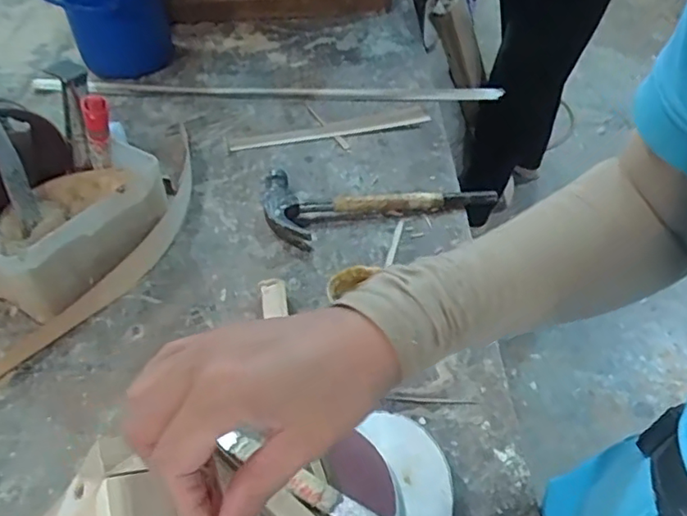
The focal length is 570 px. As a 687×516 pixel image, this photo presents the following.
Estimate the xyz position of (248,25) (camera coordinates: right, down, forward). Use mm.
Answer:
(-142, -348, 867)

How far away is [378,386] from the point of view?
0.25 metres

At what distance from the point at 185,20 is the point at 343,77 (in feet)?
0.95

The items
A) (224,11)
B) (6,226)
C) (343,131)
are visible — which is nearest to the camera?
(6,226)

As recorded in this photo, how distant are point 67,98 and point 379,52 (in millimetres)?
449

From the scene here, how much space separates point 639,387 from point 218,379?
142.9 centimetres

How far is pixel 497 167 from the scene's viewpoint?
5.010ft

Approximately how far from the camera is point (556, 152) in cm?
200.3

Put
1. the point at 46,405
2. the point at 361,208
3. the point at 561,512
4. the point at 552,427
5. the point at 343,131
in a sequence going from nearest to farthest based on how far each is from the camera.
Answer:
the point at 561,512
the point at 46,405
the point at 361,208
the point at 343,131
the point at 552,427

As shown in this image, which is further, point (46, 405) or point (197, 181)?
point (197, 181)

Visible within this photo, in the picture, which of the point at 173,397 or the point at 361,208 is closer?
the point at 173,397

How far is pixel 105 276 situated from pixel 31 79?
409mm

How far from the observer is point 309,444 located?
24.2cm

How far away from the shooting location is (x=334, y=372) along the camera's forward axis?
24.0 cm

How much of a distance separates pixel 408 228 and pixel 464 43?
1.07 metres

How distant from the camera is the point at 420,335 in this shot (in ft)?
0.84

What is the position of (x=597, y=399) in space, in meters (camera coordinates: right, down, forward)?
(0.610, 0.341, 1.352)

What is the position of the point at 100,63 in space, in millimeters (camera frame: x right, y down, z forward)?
(-361, -288, 861)

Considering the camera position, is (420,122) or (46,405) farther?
(420,122)

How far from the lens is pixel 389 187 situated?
0.62 m

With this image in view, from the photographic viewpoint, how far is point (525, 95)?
4.668ft

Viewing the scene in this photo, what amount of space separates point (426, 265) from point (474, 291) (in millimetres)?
27

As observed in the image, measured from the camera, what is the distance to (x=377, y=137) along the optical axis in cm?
67.6
